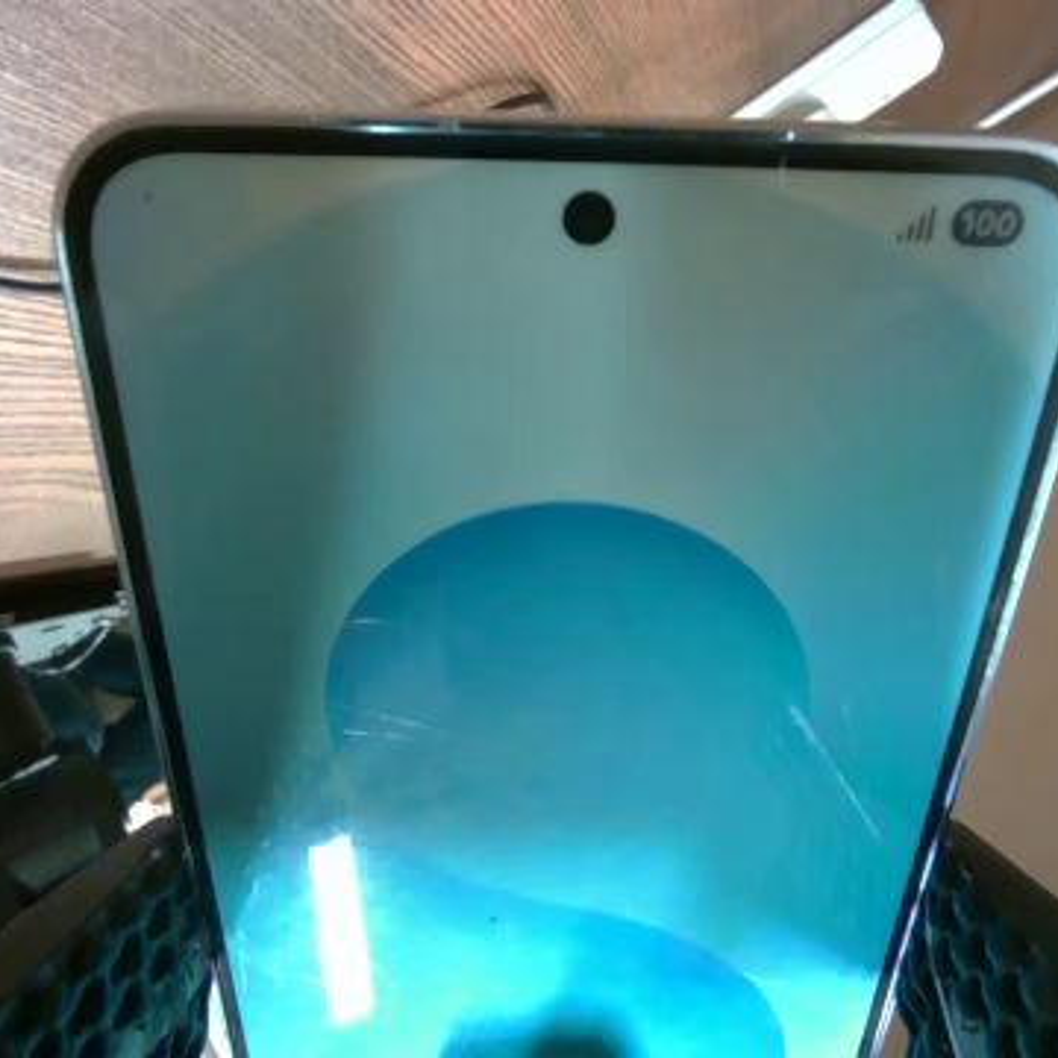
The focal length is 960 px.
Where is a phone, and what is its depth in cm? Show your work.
Position in the image: (586, 401)
Opposite edges: (130, 587), (1015, 587)
Span in the image = 1015 - 130 = 885 px
Real span ≈ 7.2 cm
Depth = focal length * real span / span in the image = 960 * 7.2 / 885 = 7.8 cm
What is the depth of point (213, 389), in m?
0.071
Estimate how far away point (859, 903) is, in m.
0.092
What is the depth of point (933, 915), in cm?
8.7
